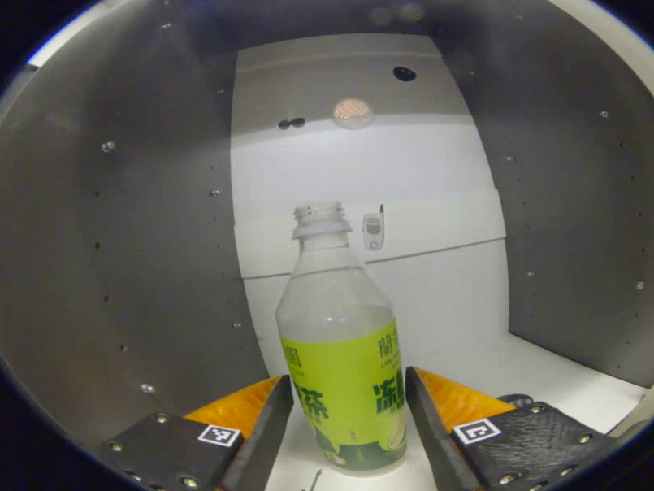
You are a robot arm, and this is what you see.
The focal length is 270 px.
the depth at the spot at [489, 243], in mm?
The depth is 332 mm.
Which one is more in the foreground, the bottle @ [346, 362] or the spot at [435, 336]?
The bottle @ [346, 362] is closest.
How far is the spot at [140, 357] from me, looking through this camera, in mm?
The camera is 122 mm from the spot at [140, 357].
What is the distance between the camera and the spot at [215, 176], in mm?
Approximately 295 mm.
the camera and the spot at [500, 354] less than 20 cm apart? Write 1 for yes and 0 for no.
0
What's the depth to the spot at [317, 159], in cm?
Roughly 34.4 cm from the viewpoint.
